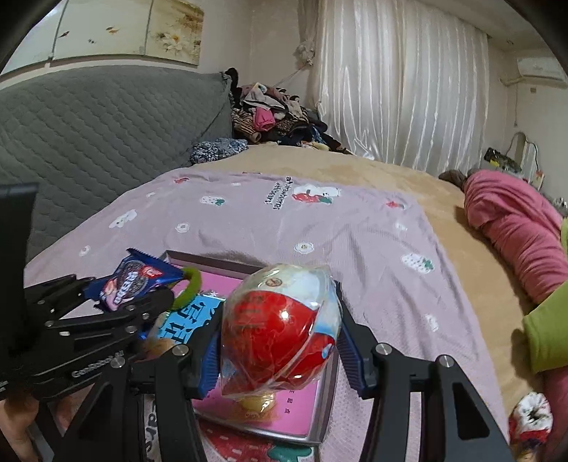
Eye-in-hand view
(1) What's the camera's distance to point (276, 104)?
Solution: Roughly 1.647 m
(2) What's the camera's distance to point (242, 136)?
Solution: Roughly 1.565 m
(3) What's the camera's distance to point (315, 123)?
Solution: Roughly 1.908 m
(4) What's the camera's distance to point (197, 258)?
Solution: Roughly 0.357 m
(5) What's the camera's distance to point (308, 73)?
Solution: Roughly 2.044 m
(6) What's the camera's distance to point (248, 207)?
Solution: Roughly 0.560 m
